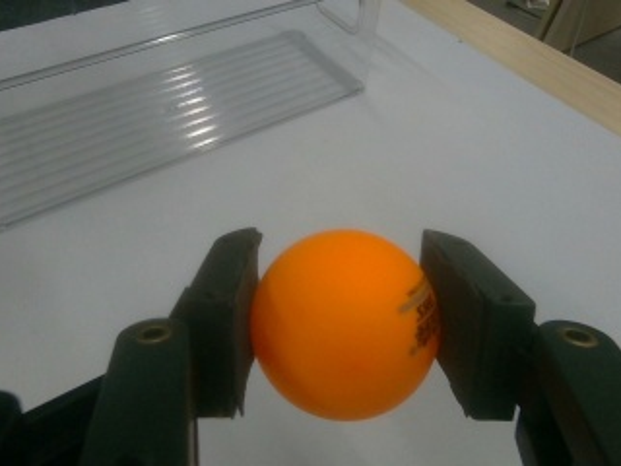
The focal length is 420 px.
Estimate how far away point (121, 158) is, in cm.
24.7
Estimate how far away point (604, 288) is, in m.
0.20
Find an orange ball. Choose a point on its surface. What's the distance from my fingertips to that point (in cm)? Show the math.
Where the fingertips would meet: at (333, 257), depth ≈ 11.2 cm
Orange ball: at (344, 309), depth ≈ 7.5 cm
Ahead = object depth - fingertip depth = 7.5 - 11.2 = -3.7 cm
Right of the fingertips ≈ -0.1 cm
Down from the fingertips ≈ 0.7 cm
Straight-line distance = √(ahead² + right² + down²) = √((-3.7)² + (-0.1)² + 0.7²) = 3.8 cm
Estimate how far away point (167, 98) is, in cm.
28.0
